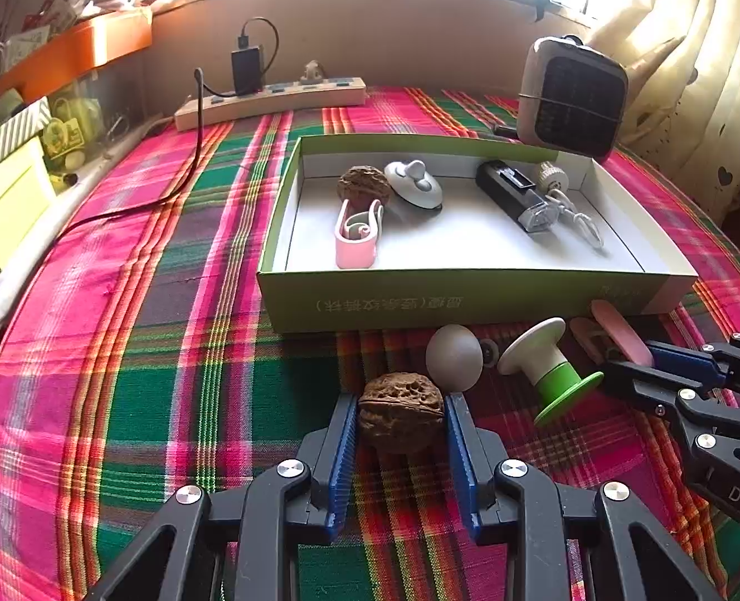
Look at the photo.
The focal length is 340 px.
Looking at this photo, what's the depth of the grey egg located at [454, 358]?
1) 4.7 inches
2) 8.5 inches
3) 15.2 inches
-> 1)
Depth estimate for the green-sided box located at [456, 302], please.
1) 9.7 inches
2) 1.7 inches
3) 3.1 inches
4) 5.5 inches
-> 4)
which is deeper the spot at [675, 270] or the walnut located at [400, 411]
1) the walnut located at [400, 411]
2) the spot at [675, 270]
-> 2)
Could you estimate how far the spot at [364, 303] is from the camera?
1) 2.6 inches
2) 1.3 inches
3) 0.6 inches
4) 5.4 inches
-> 4)
